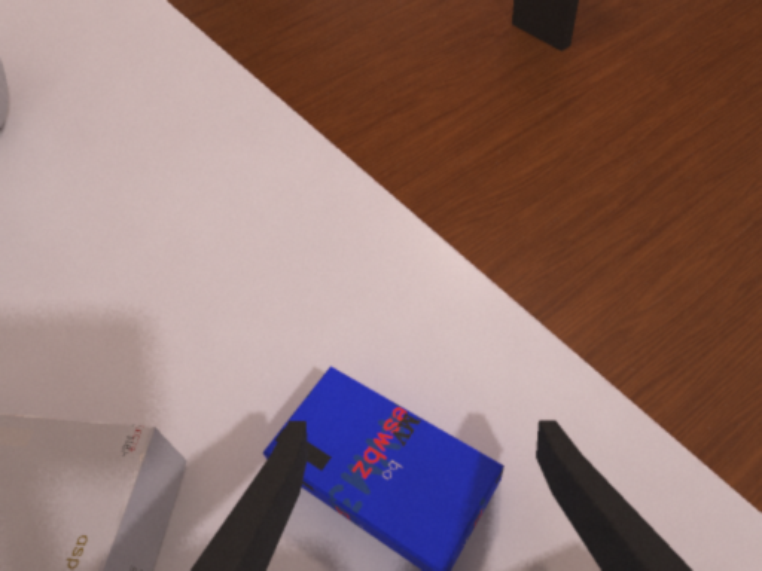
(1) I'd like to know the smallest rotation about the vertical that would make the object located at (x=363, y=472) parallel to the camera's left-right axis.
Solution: 34 degrees
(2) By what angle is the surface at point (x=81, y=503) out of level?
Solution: 0 degrees
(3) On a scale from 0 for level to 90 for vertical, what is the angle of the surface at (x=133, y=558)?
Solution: 90 degrees
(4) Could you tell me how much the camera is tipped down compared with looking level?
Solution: 53 degrees
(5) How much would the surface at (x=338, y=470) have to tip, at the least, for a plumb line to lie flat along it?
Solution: 90 degrees
